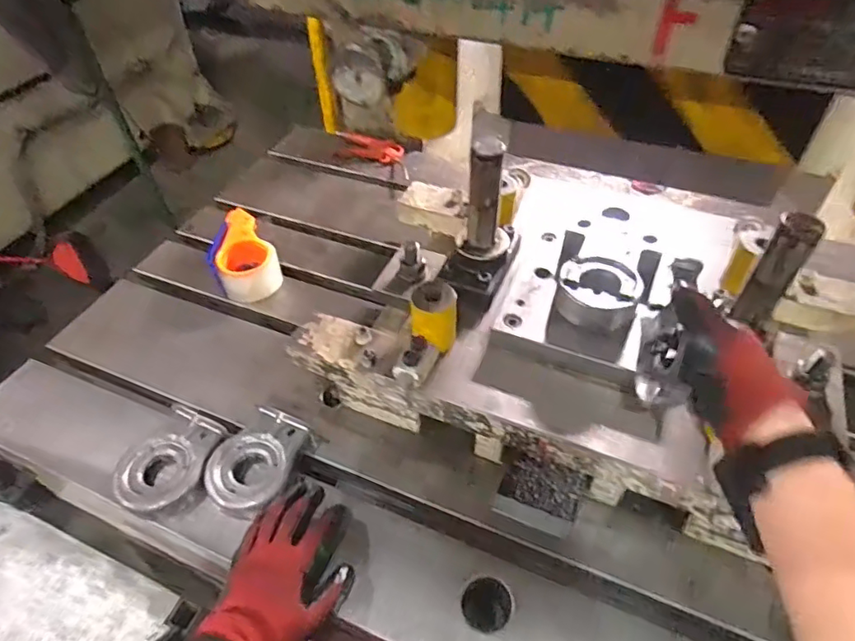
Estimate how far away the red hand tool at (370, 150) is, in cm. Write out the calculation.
Edges: (337, 136), (404, 147)
Real span across the line of sight: about 13.6 cm
Apparent span = sqrt((404 - 337)^2 + (147 - 136)^2) = 68 px
Focal length: about 540 px
Depth = focal length * real span / apparent span = 540 * 13.6 / 68 = 108.0 cm
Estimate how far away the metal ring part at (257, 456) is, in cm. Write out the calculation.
Edges: (213, 502), (302, 421)
Real span across the line of sight: about 14.1 cm
Apparent span = sqrt((302 - 213)^2 + (502 - 421)^2) = 120 px
Depth = focal length * real span / apparent span = 540 * 14.1 / 120 = 63.5 cm
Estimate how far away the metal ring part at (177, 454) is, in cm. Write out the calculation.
Edges: (123, 507), (210, 419)
Real span across the line of sight: about 14.4 cm
Apparent span = sqrt((210 - 123)^2 + (507 - 419)^2) = 124 px
Depth = focal length * real span / apparent span = 540 * 14.4 / 124 = 62.7 cm
